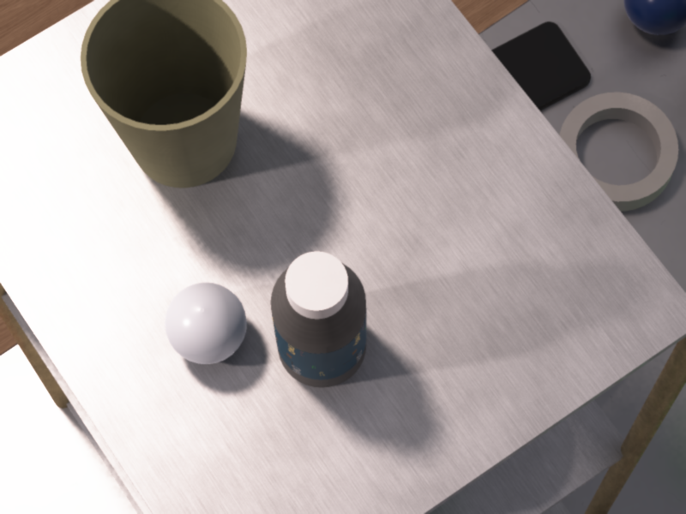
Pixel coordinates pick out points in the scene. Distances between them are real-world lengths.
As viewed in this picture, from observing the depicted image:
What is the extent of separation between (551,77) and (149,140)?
2.624 feet

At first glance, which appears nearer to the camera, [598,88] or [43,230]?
[43,230]

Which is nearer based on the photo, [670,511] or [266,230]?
[266,230]

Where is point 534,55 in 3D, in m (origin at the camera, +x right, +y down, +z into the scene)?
(0.177, -0.187, 1.636)

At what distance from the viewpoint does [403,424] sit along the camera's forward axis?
927mm

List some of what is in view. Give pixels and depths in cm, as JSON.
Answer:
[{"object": "cup", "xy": [169, 83], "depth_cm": 97.9}, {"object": "ball", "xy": [205, 323], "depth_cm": 90.4}]

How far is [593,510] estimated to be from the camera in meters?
1.374

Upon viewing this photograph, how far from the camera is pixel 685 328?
3.093 ft

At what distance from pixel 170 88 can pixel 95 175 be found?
63 millimetres

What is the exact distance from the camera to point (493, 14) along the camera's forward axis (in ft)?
8.588

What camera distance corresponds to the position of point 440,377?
3.068 feet

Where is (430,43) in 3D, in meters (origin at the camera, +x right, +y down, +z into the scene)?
(0.049, -0.121, 1.003)

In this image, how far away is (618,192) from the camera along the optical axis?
1.571 meters

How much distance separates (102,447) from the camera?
1.219m

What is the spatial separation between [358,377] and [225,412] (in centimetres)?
7.2

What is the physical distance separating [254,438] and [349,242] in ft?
0.393

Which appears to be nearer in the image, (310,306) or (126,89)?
(310,306)

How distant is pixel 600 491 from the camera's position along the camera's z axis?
4.339 feet
